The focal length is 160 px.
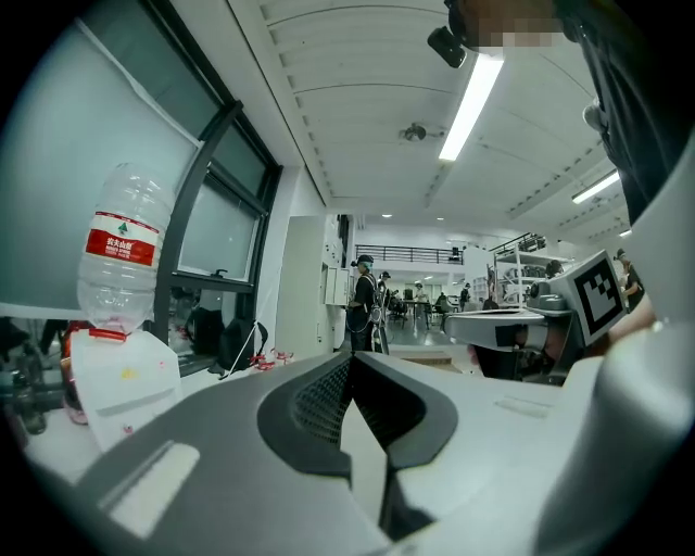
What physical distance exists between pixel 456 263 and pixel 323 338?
339.7cm

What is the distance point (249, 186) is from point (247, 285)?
3.341ft

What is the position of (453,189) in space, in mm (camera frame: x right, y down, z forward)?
(1663, -1372, 2218)

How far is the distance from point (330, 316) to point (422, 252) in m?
2.73

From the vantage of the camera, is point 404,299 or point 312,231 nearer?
point 312,231

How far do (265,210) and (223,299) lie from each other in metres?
0.98

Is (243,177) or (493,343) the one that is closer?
(493,343)

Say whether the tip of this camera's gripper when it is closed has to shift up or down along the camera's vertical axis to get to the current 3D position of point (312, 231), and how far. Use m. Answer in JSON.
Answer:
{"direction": "up", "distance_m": 0.469}

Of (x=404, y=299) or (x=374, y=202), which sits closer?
(x=374, y=202)

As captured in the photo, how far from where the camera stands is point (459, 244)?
11.341 feet

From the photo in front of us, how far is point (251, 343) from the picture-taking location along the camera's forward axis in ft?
3.45

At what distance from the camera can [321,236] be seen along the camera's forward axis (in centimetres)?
153.1

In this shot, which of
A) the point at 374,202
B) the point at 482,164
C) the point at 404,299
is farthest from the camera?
the point at 404,299

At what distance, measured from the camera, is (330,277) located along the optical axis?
5.667ft

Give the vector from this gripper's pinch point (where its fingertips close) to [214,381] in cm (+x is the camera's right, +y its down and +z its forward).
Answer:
(-89.7, 65.2, 66.8)

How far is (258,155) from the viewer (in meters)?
1.45

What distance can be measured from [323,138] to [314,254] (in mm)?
1427

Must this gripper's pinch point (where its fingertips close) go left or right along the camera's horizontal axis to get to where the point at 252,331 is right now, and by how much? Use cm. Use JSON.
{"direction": "left", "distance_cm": 73.8}

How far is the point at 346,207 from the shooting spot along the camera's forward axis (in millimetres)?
2805

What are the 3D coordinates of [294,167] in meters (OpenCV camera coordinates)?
(-0.666, -1.289, 1.722)

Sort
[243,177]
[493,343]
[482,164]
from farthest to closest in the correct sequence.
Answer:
[482,164] > [243,177] > [493,343]

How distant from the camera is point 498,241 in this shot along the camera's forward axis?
10.699ft

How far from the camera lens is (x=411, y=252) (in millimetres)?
3605

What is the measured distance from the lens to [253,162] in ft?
4.63

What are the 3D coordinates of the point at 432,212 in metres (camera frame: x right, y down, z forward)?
(1.460, -1.101, 2.625)

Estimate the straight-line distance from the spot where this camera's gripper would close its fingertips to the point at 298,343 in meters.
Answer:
1.47

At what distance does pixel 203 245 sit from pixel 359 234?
3.28 m
